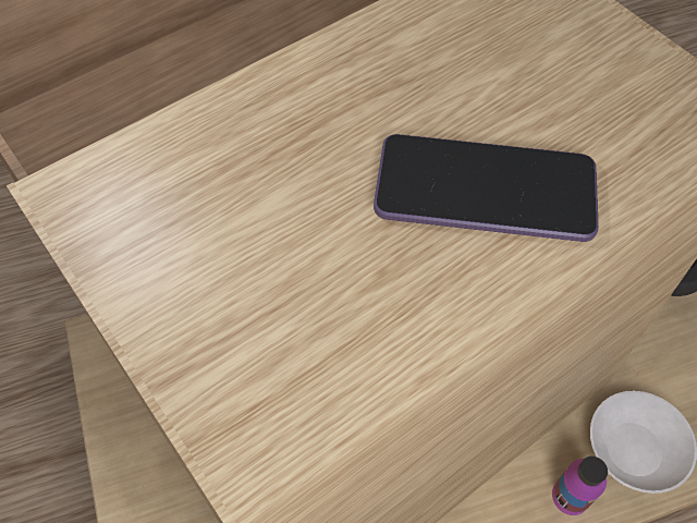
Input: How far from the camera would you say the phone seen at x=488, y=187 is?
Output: From where the picture was taken, the phone seen at x=488, y=187 is about 54.6 cm away.
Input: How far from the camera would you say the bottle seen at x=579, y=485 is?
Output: From where the picture was taken, the bottle seen at x=579, y=485 is about 84.1 cm away.
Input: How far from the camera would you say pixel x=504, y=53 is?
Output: From where the picture was taken, pixel x=504, y=53 is about 63.2 cm away.
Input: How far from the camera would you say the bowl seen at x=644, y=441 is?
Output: From where the picture was taken, the bowl seen at x=644, y=441 is about 95.2 cm away.
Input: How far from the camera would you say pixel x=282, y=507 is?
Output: From where the picture was taken, pixel x=282, y=507 is about 44.7 cm away.
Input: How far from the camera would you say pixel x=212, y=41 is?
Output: From where the picture was taken, pixel x=212, y=41 is about 87.2 cm away.
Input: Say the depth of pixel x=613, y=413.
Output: The depth of pixel x=613, y=413 is 96.0 cm.
